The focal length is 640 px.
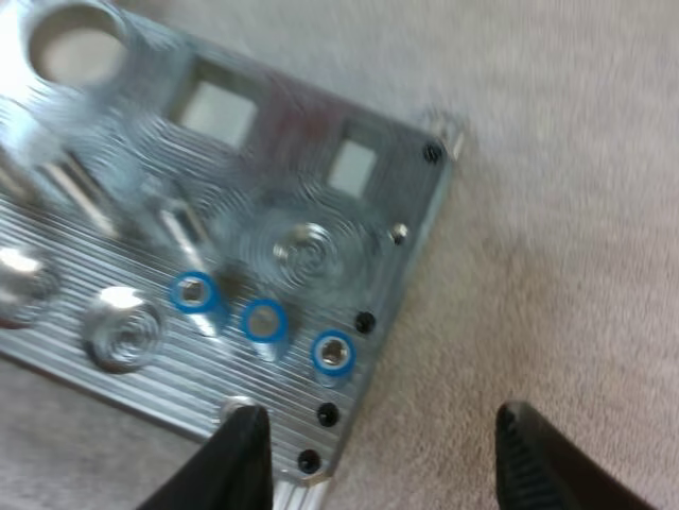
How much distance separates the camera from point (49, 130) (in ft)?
1.047

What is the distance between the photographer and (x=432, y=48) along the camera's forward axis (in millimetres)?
411

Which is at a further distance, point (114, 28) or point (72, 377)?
point (114, 28)

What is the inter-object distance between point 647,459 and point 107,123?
0.332 m

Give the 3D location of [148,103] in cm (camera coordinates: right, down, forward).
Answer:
(-10.0, -8.1, 32.7)

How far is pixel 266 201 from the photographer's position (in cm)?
31.8

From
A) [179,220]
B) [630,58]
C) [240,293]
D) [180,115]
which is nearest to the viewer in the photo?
[179,220]

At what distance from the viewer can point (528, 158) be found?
395mm

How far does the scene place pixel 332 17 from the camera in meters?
0.412

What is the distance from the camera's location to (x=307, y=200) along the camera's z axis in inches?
12.59

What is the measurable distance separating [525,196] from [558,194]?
0.020 metres

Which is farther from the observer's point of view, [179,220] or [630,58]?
[630,58]

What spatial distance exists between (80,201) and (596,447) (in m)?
0.295

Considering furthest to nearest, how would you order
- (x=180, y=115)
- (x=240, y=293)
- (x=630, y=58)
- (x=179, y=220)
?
(x=630, y=58)
(x=180, y=115)
(x=240, y=293)
(x=179, y=220)

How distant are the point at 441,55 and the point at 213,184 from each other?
0.592ft

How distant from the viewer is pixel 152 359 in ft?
0.970

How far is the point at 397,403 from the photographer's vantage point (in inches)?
13.87

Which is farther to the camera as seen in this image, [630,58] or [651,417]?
[630,58]

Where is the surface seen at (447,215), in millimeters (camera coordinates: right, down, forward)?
(59, -30, 382)

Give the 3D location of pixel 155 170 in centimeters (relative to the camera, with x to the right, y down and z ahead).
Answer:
(-9.4, -4.7, 31.9)

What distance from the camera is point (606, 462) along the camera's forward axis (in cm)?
35.1

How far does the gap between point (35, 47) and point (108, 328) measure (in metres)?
0.155

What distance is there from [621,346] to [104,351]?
275 mm
